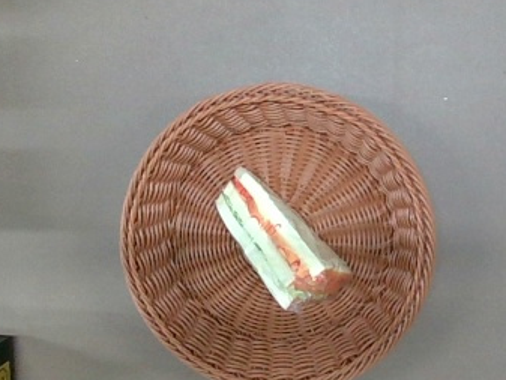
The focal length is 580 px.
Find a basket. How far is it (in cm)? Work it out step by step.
Position in the image: (313, 146)
Edges: (167, 128), (388, 348)
Apparent size = √((388 - 167)² + (348 - 128)²) = 312 px
Real size ≈ 29.2 cm
Depth = focal length · real size / apparent size = 580 · 29.2 / 312 = 54.3 cm
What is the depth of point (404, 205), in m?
0.55
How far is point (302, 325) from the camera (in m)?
0.59
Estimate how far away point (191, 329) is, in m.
0.58
